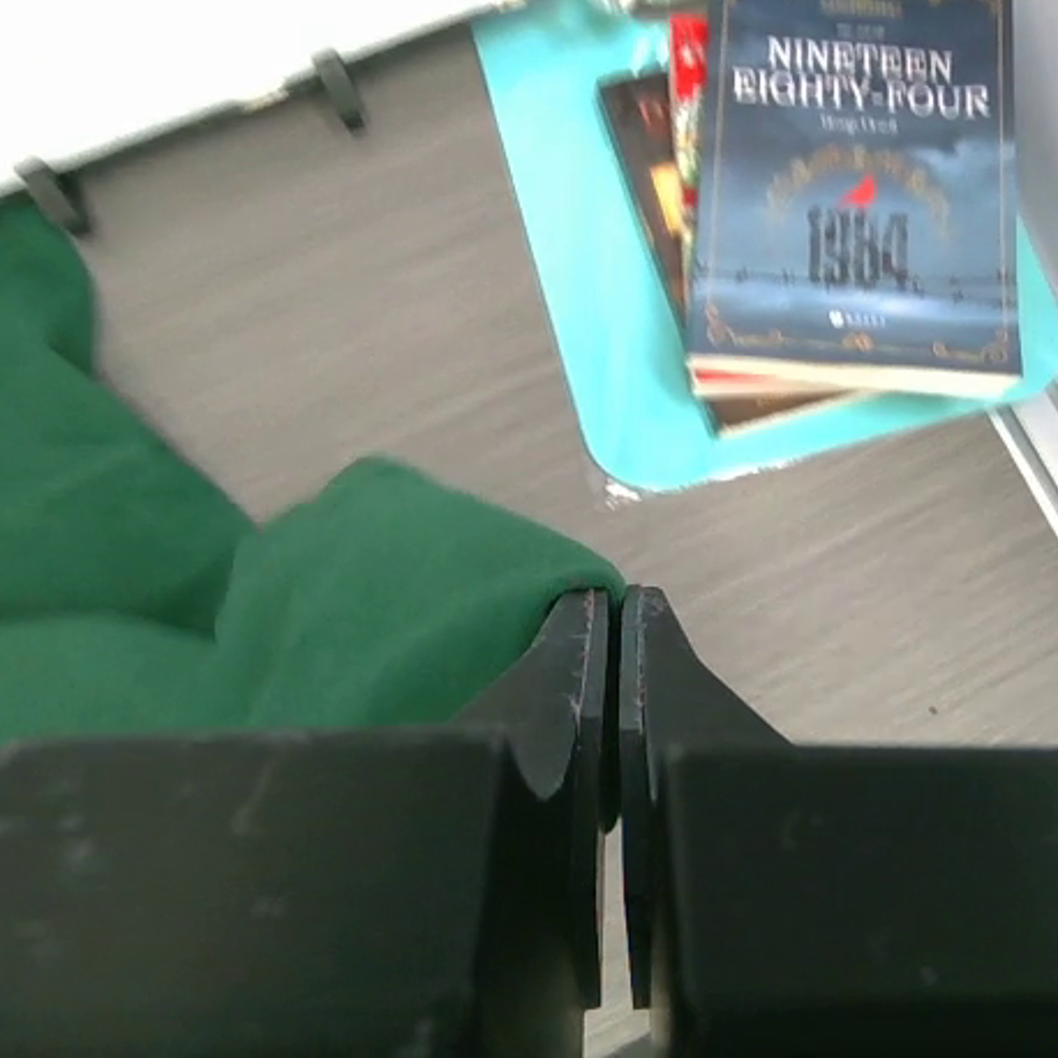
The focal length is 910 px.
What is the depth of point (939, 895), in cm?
3.2
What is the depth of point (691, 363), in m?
0.397
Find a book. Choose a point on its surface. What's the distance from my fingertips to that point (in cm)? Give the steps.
Where the fingertips would meet: pixel (619, 612), depth ≈ 14.9 cm
Book: pixel (855, 248), depth ≈ 40.5 cm
Ahead = object depth - fingertip depth = 40.5 - 14.9 = 25.6 cm
Right of the fingertips ≈ 10.1 cm
Down from the fingertips ≈ -13.2 cm
Straight-line distance = √(ahead² + right² + down²) = √(25.6² + 10.1² + (-13.2)²) = 30.5 cm
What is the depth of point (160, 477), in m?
0.403
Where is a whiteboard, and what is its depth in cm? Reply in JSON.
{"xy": [49, 54], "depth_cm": 40.8}
